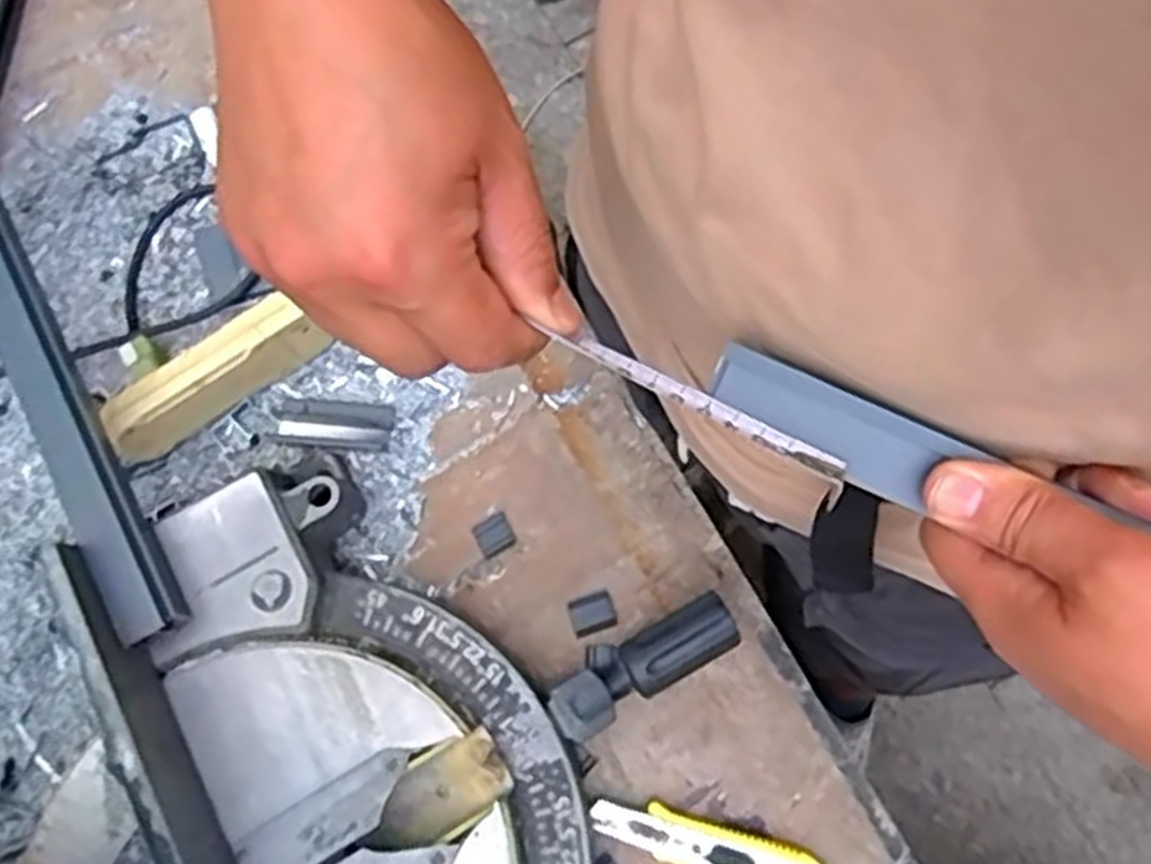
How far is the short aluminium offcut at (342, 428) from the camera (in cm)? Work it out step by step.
Endpoints: (274, 419), (394, 429)
Real span ≈ 9.0 cm
Span in the image = √((394 − 274)² + (429 − 419)²) = 120 px
Focal length ≈ 990 px
Distance = focal length × real span / span in the image = 990 × 9.0 / 120 = 74.2 cm
